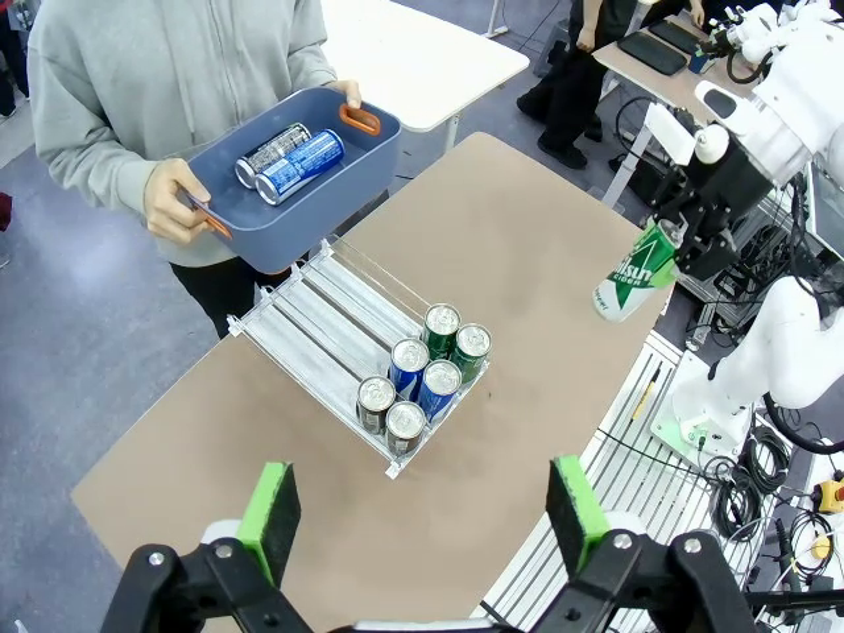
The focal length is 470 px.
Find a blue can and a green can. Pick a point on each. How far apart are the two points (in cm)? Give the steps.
Blue can: pixel (318, 154), depth ~ 65.8 cm
Green can: pixel (472, 346), depth ~ 66.2 cm
Difference across the image ~ 35.8 cm
Depth difference = 66.2 - 65.8 = 0.4 cm
Straight-line distance = sqrt(difference across the image**2 + depth difference**2) = sqrt(35.8**2 + 0.4**2) = 35.8 cm
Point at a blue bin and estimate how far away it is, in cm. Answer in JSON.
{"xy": [271, 236], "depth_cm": 56.1}
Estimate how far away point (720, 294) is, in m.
1.95
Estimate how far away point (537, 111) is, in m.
2.58
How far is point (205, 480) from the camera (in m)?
0.65
